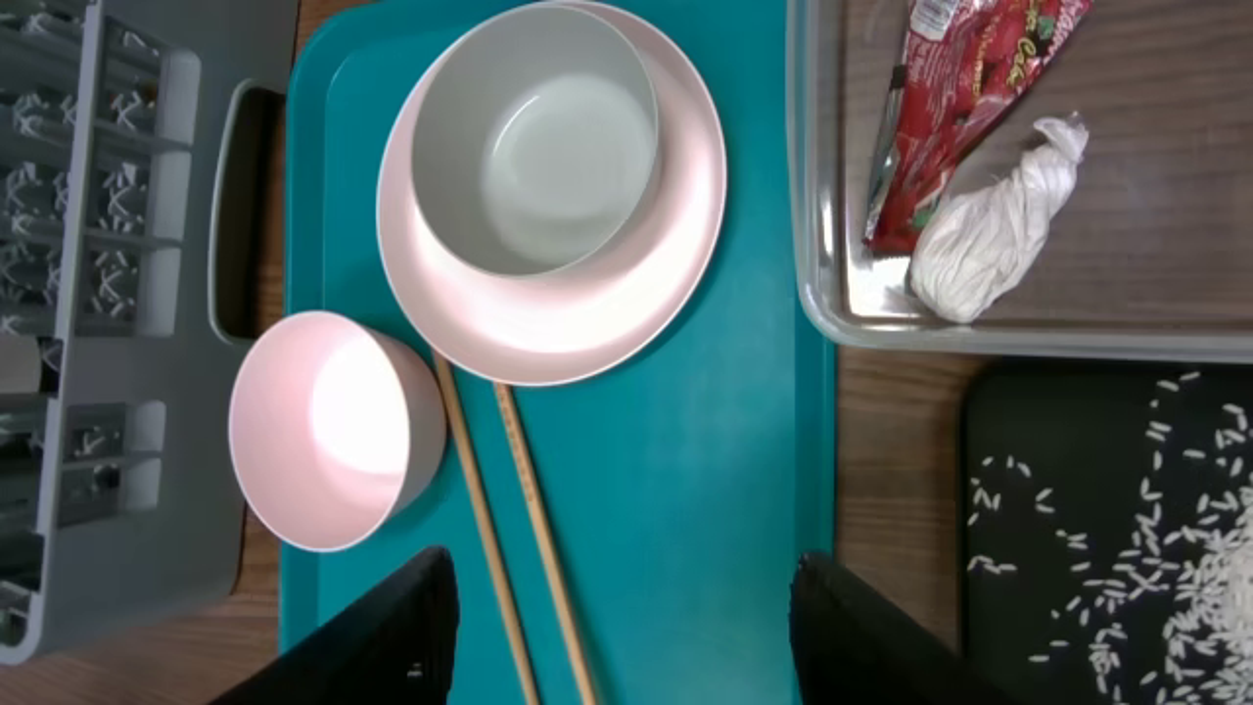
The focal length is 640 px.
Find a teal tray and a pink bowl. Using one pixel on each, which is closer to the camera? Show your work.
Teal tray: pixel (686, 443), depth ≈ 30.0 cm
Pink bowl: pixel (337, 404), depth ≈ 36.3 cm
Comparison: 30.0 < 36.3
Closer to the camera: teal tray
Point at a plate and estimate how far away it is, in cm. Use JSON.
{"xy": [537, 331], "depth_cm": 32.1}
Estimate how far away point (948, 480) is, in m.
0.265
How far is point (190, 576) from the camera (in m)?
0.367
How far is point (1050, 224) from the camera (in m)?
0.253
